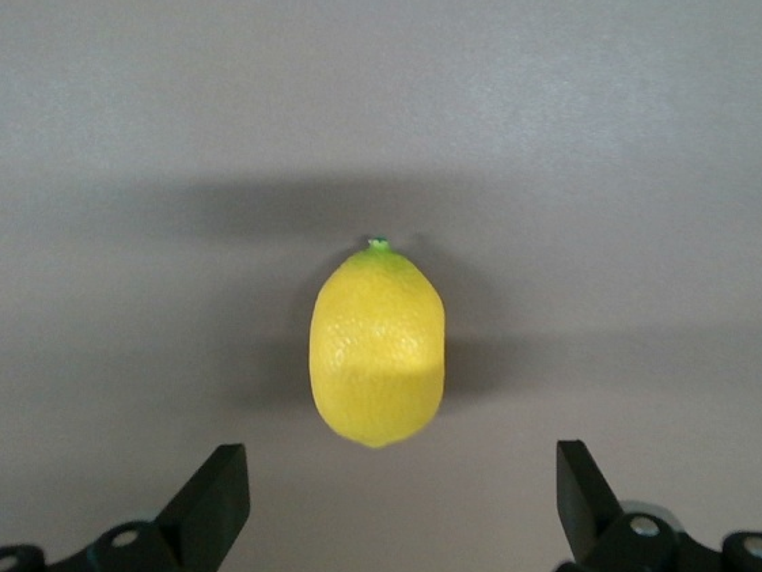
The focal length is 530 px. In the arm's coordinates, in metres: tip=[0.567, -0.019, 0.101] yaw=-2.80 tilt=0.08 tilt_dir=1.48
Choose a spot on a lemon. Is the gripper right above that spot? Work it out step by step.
Lemon: at (375, 364)
Where the gripper would land: (414, 379)
Offset right in the image: about -0.015 m
Offset up in the image: about 0.008 m
Image right, in the arm's axes = (cos(yaw), sin(yaw)) = (cos(-2.80), sin(-2.80)) = (-0.942, -0.335)
Image up, in the arm's axes = (-sin(yaw), cos(yaw)) = (0.335, -0.942)
Move = offset right * image right + offset up * image up = -0.015 * (-0.942, -0.335) + 0.008 * (0.335, -0.942) = (0.017, -0.003) m
Goal = tip + move = (0.567, -0.019) + (0.017, -0.003) = (0.584, -0.022) m
Length of the move = sqrt(0.017^2 + (-0.003)^2) = 0.017 m
Lined up (within 0.02 m)? 0.017 < 0.02, so yes
